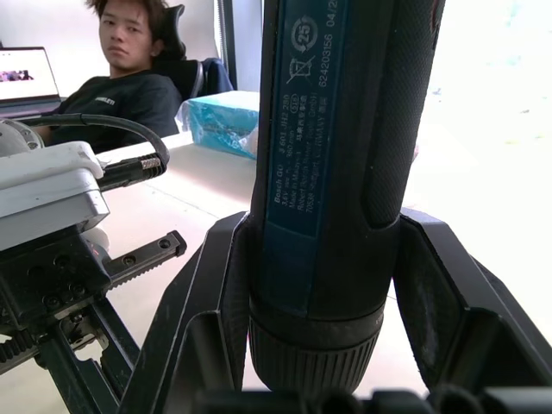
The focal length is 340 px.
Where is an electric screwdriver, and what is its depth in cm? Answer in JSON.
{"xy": [348, 62], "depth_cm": 5.9}
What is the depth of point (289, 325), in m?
0.08
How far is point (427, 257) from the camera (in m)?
0.07
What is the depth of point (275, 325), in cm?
8.3
